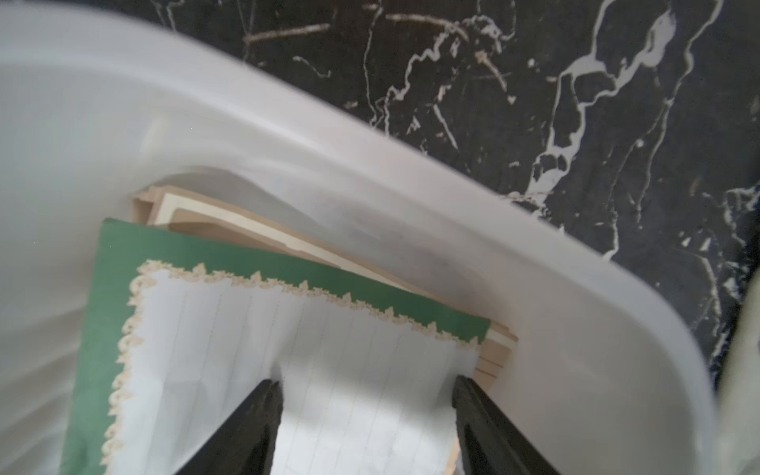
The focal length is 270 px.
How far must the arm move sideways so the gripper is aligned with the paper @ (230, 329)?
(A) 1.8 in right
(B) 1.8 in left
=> B
